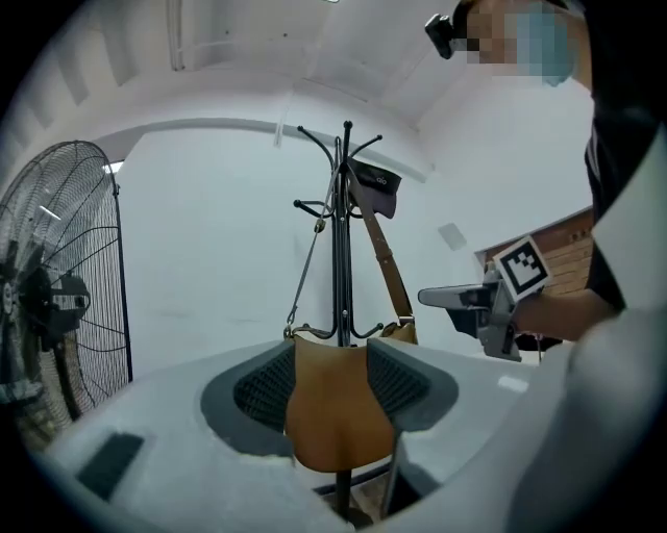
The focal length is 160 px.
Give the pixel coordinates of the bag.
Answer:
(331, 410)

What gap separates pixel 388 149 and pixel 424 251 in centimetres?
87.5

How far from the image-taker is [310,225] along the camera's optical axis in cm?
71.7

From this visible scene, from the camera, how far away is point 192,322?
44.8 centimetres

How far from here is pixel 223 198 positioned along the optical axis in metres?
0.602

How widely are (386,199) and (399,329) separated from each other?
31.5 centimetres

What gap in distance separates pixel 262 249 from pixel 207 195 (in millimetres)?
387

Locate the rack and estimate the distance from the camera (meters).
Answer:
[343, 240], 0.415 meters

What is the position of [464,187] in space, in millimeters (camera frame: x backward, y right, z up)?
(-1027, 1103, 648)

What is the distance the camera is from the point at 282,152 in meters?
0.776

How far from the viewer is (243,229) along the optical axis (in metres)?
0.605

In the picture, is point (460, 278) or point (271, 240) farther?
point (460, 278)

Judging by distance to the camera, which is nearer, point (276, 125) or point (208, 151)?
point (208, 151)

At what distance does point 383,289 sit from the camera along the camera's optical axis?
768mm

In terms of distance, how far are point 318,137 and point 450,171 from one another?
3.957ft

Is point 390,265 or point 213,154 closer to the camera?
point 390,265

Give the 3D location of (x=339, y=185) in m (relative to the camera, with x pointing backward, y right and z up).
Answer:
(-0.424, 0.016, 0.226)

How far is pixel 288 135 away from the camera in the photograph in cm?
82.4

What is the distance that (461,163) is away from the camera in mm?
1032
